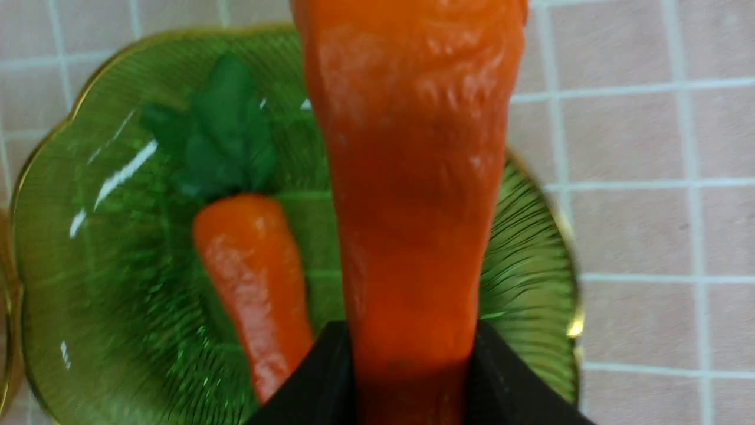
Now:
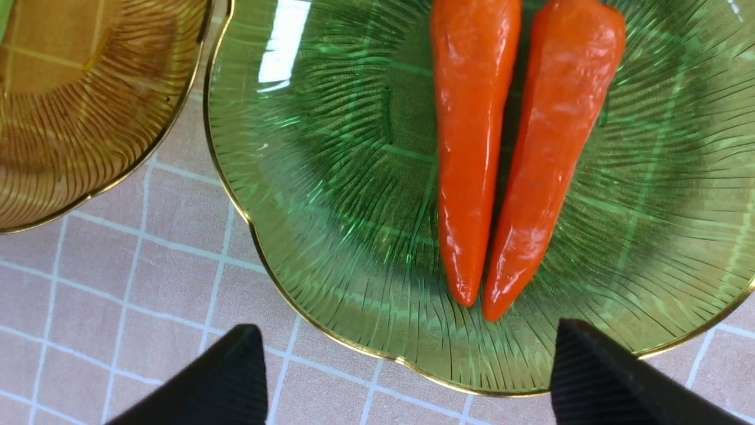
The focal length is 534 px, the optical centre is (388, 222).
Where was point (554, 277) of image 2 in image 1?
out of view
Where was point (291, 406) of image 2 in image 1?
out of view
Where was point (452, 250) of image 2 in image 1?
out of view
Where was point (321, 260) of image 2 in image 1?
out of view
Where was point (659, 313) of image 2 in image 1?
out of view
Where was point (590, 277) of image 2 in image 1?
out of view
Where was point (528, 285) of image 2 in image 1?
out of view
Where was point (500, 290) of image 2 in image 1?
out of view
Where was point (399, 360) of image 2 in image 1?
out of view
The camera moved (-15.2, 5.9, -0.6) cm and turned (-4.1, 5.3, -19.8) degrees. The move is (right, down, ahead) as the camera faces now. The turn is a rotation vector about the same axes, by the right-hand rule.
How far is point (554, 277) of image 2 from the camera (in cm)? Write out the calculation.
In image 1: out of view, so can't triangulate
Depth by eye: about 26.1 cm
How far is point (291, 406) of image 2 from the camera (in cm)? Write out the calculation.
In image 1: out of view, so can't triangulate
Depth by eye: about 29.5 cm
